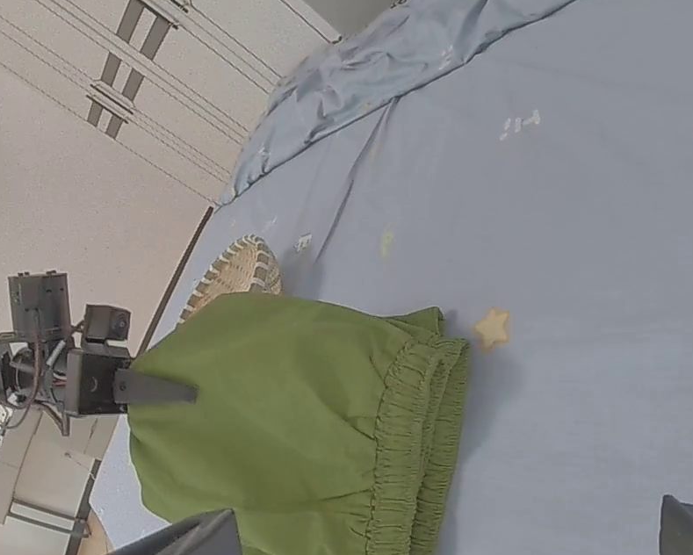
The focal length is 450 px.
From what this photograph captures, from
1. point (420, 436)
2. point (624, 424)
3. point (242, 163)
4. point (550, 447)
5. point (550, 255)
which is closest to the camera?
point (624, 424)

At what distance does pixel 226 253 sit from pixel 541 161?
53.7 centimetres

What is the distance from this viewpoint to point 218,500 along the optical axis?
12.34 inches

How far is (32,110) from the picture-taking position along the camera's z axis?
7.509 feet

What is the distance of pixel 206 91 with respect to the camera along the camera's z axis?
1.805m

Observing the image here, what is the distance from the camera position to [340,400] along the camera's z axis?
0.308m

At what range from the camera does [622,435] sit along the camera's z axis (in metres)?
0.218

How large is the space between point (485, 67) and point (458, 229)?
289 mm

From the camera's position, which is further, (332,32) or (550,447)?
(332,32)

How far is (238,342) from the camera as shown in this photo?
354mm

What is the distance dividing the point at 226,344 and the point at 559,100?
1.278 feet

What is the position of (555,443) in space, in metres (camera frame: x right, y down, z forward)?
(0.126, 0.103, 0.250)

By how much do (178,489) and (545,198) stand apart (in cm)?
38.3

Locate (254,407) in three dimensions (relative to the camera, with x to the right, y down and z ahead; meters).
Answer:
(-0.069, 0.094, 0.330)

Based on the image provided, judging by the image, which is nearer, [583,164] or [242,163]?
[583,164]

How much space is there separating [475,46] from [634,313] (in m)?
0.512

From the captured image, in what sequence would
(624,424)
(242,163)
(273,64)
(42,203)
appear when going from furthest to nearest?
(42,203) > (273,64) > (242,163) > (624,424)

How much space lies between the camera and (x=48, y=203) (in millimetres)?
2446

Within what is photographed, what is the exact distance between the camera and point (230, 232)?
1182 mm

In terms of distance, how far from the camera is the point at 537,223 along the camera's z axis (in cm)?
35.7

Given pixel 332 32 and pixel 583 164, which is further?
pixel 332 32

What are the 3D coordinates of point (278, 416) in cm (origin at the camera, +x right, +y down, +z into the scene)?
(-5.0, 9.8, 32.1)

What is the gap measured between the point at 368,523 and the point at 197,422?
6.05 inches
